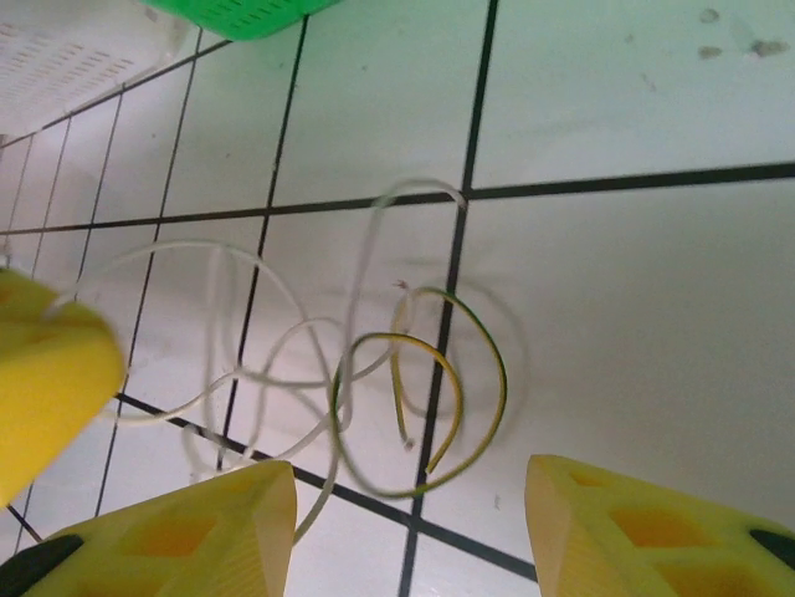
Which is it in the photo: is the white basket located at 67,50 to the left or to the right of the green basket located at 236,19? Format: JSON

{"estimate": "left"}

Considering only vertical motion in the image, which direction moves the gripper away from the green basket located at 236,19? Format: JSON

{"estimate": "down"}

